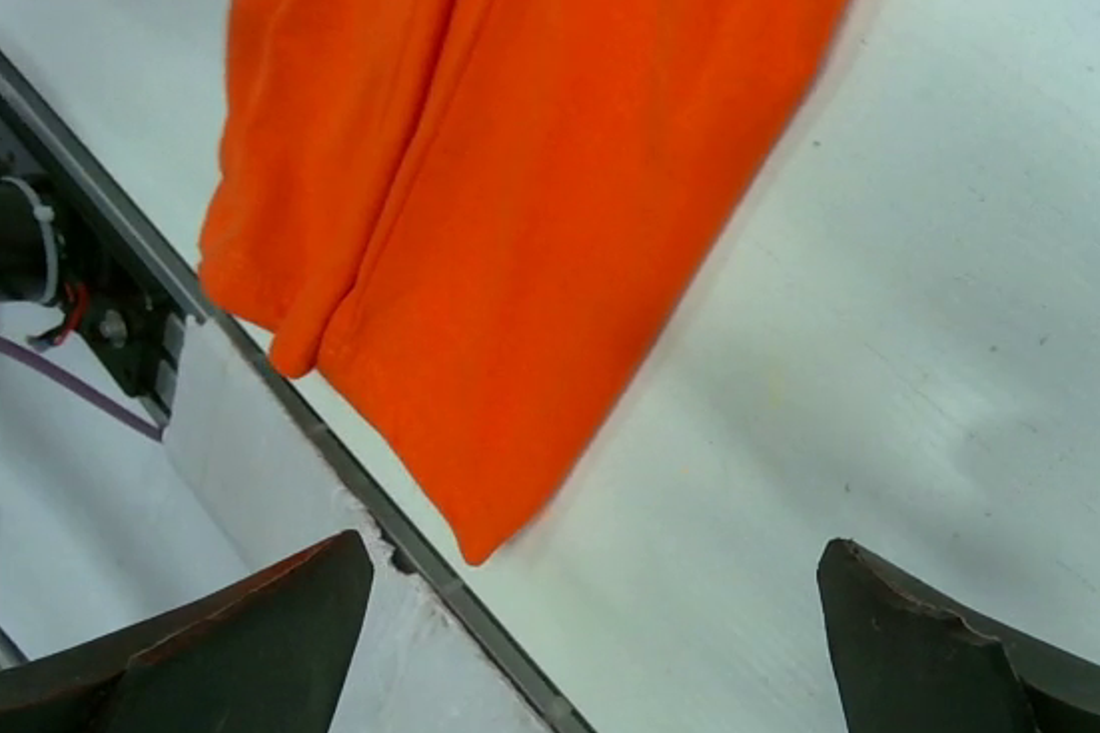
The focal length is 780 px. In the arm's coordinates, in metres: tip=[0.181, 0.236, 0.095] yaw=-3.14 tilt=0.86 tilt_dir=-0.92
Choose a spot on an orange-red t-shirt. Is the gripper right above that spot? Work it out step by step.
Orange-red t-shirt: at (506, 218)
Where the gripper would land: (774, 472)
Gap right in the image ~ -0.091 m
Gap up in the image ~ 0.069 m
Image right, in the arm's axes = (cos(yaw), sin(yaw)) = (cos(-3.14), sin(-3.14)) = (-1.000, -0.002)
Image up, in the arm's axes = (-sin(yaw), cos(yaw)) = (0.002, -1.000)
Move = gap right * image right + gap up * image up = -0.091 * (-1.000, -0.002) + 0.069 * (0.002, -1.000) = (0.091, -0.069) m
Goal = tip + move = (0.181, 0.236) + (0.091, -0.069) = (0.272, 0.167) m
Distance to move = sqrt(0.091**2 + (-0.069)**2) = 0.114 m
Lined up (within 0.02 m)? 0.114 >= 0.02, so no
